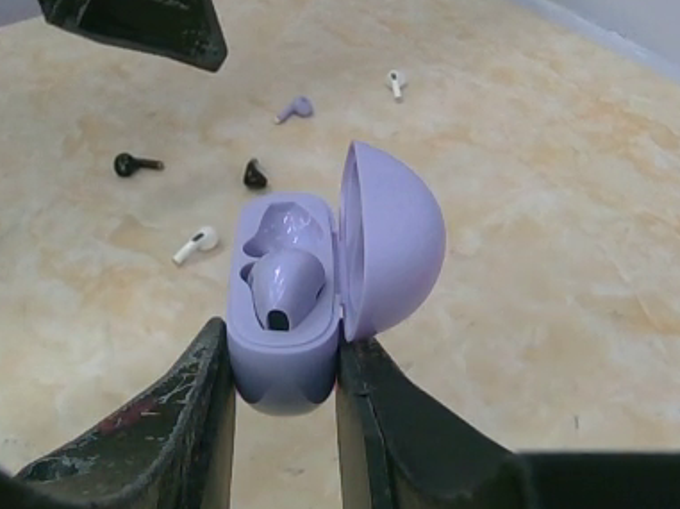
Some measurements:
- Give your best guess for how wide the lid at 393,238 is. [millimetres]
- approx. 19 mm
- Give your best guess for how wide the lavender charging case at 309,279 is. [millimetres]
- approx. 46 mm
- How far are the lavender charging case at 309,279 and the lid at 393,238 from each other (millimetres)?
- approx. 18 mm
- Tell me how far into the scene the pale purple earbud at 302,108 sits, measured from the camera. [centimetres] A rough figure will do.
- approx. 55 cm
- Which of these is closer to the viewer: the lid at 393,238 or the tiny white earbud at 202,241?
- the lid
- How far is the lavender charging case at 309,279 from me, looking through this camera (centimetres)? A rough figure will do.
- approx. 12 cm
